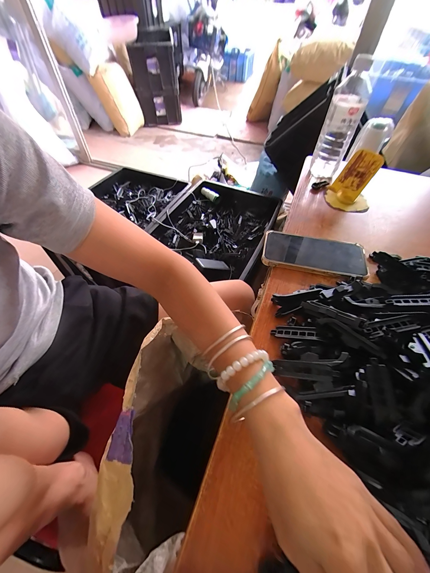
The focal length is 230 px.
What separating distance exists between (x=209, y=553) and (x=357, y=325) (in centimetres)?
25.4

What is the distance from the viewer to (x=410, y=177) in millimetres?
609

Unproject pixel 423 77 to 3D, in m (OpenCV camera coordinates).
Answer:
(1.264, -1.264, 1.387)

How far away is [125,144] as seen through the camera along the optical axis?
7.128ft

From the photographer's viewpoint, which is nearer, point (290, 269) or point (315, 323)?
point (315, 323)

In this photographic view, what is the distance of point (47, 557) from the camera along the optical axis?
0.31 metres

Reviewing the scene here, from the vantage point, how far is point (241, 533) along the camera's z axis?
0.641ft

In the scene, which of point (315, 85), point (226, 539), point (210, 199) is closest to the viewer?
point (226, 539)

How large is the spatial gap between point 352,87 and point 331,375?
0.55 meters

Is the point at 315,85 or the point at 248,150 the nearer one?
the point at 315,85

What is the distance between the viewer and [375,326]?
0.27m

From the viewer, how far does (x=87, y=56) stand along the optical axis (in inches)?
74.10

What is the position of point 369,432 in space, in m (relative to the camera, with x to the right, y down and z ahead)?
(0.143, 0.135, 0.212)

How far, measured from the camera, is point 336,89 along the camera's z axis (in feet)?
1.55

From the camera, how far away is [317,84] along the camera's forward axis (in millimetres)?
1520

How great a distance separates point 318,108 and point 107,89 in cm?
215.4

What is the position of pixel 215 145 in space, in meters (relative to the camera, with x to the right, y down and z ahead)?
(0.005, -1.308, 2.127)

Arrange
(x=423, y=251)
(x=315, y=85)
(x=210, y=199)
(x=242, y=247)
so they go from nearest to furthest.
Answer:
(x=423, y=251) < (x=242, y=247) < (x=210, y=199) < (x=315, y=85)

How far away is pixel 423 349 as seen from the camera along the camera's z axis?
0.779 ft

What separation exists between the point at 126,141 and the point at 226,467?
8.827 feet

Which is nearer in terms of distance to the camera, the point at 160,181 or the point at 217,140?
the point at 160,181

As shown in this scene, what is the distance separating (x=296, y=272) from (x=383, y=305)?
5.00 inches

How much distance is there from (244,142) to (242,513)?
249.2cm
